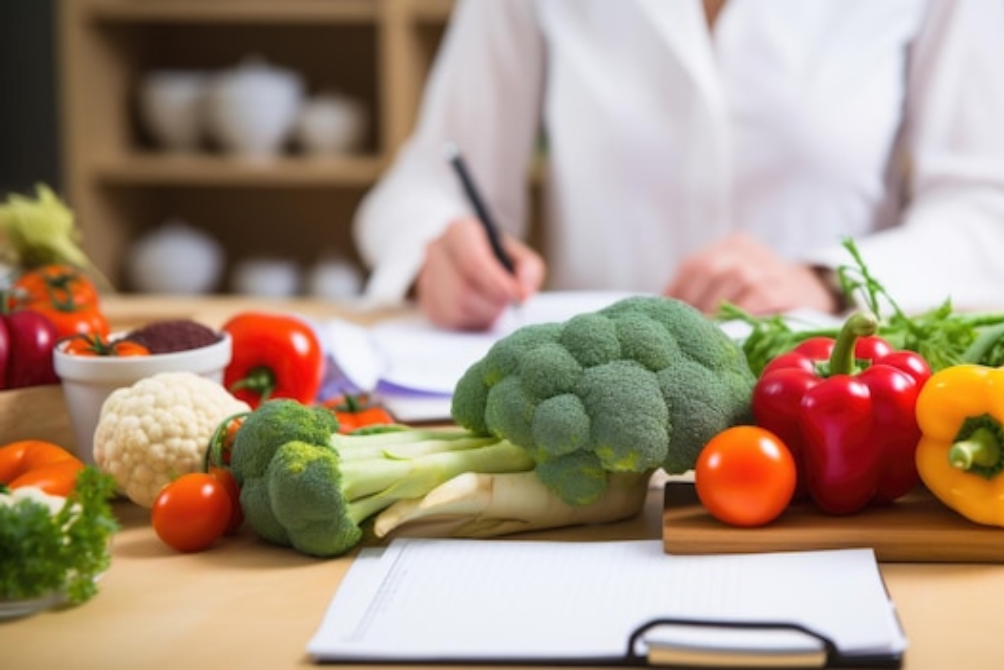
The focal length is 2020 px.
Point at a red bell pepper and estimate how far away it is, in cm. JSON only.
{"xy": [846, 415], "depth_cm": 98.8}
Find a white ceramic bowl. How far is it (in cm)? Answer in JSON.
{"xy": [123, 375], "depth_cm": 107.8}
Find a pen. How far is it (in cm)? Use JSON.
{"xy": [478, 205], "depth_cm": 148.5}
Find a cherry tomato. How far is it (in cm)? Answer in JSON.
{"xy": [745, 476], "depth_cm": 97.2}
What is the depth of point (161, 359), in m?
1.08
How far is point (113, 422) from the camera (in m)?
1.03
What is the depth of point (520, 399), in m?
0.99
